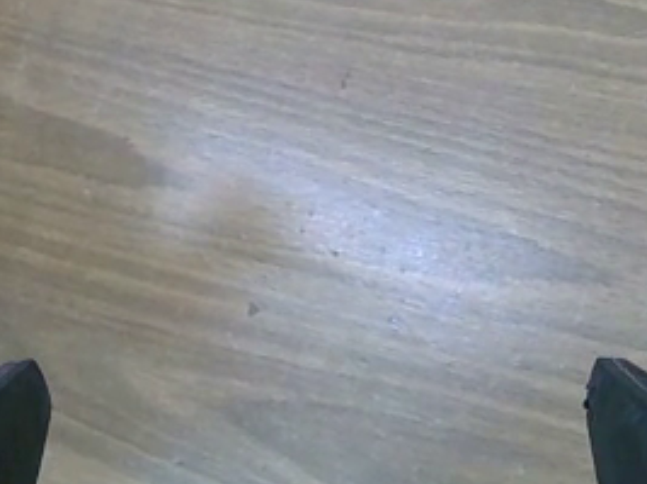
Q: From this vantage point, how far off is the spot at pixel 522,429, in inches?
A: 10.3 in
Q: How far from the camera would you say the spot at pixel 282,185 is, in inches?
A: 11.8 in
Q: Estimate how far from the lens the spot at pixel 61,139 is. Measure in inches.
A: 13.0 in
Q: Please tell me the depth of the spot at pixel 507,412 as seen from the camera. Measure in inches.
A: 10.4 in
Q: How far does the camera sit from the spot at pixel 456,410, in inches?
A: 10.6 in
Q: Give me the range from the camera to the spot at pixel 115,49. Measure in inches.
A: 12.9 in
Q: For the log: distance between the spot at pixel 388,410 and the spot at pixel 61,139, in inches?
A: 5.8 in
